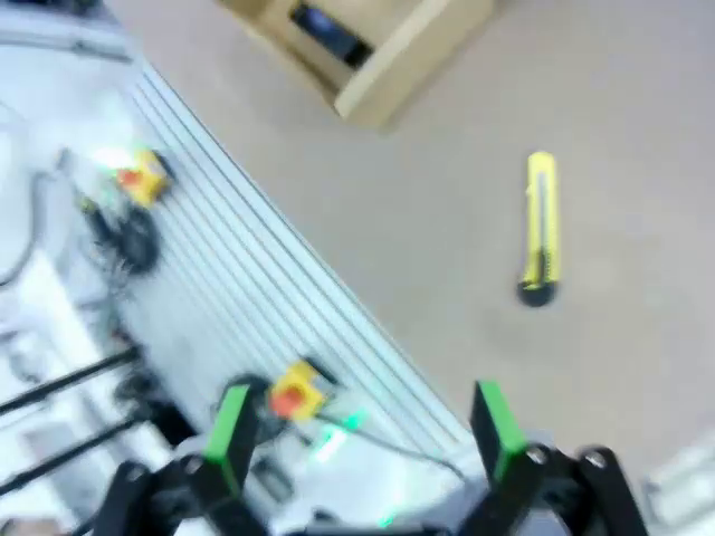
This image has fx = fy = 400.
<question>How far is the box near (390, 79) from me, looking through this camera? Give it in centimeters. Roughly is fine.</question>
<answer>Roughly 33 centimeters.</answer>
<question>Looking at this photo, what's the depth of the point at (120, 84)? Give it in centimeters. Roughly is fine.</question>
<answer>It's about 75 centimeters away.</answer>
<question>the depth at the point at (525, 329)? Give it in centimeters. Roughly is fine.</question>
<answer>38 centimeters or so.</answer>
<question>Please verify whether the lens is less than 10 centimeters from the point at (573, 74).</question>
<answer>No</answer>
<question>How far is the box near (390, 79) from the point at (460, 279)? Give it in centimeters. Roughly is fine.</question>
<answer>Looks like 21 centimeters.</answer>
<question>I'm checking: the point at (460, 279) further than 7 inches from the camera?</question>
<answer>Yes</answer>
